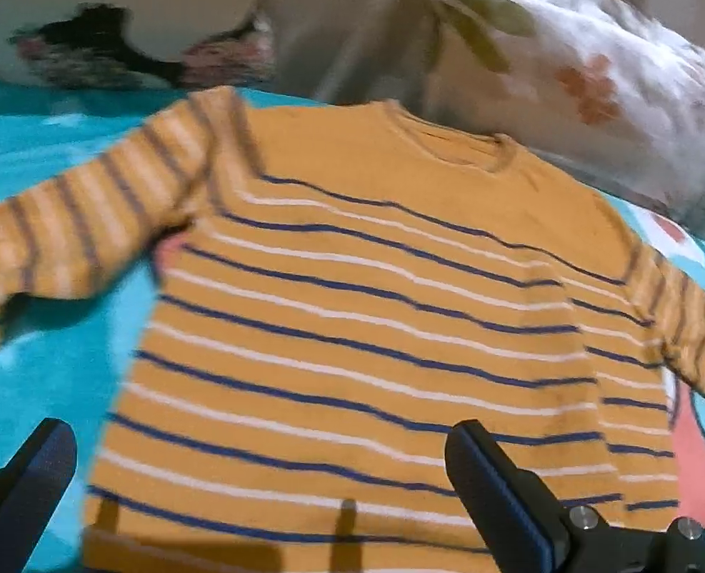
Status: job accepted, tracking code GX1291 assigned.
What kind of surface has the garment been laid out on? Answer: It is lying on a turquoise patterned fabric that looks like a bedspread.
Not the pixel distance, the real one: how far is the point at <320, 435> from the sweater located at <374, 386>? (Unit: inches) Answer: Around 1.7 in
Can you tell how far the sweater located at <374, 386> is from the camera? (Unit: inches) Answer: Around 9.5 in
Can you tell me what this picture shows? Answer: A mustard-yellow long-sleeved top with navy and white stripes is spread out on colourful fabric, with the dark jaws of a gripper in front of it.
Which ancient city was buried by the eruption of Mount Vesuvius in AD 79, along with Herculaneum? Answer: Pompeii was buried by that eruption.
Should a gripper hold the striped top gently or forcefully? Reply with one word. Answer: Gently
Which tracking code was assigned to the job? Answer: The tracking code is GX1291.
